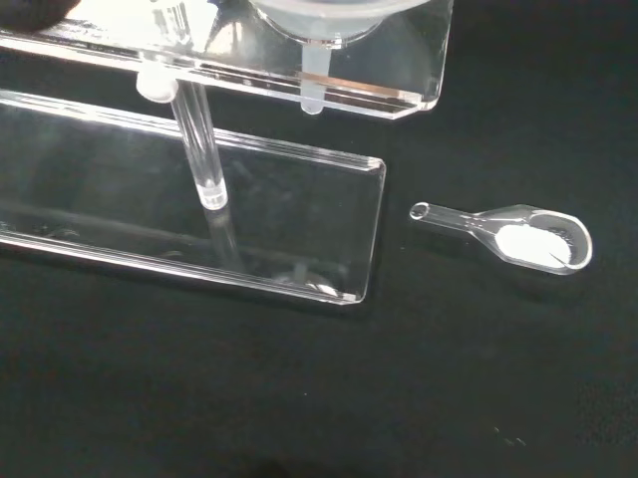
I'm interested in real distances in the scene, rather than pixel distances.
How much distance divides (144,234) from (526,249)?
22.5cm

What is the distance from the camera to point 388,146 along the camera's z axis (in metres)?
0.39

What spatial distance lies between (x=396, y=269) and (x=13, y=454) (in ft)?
0.74

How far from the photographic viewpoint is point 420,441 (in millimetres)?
324

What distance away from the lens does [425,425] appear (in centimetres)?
32.7

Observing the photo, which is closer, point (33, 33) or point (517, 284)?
point (33, 33)

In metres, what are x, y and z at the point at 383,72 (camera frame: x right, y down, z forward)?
(0.019, -0.052, 0.189)

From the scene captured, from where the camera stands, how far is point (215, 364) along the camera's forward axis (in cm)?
33.2

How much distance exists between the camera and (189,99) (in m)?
0.27

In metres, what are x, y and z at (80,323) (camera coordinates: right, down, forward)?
(-0.132, 0.046, 0.336)

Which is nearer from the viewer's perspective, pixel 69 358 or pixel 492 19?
pixel 69 358

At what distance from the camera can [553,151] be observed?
39.6 centimetres

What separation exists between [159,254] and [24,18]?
182 millimetres

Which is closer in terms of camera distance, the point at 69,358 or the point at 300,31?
the point at 300,31

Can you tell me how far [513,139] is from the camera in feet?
1.30

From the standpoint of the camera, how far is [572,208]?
382 mm

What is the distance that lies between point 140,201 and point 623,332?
0.958ft
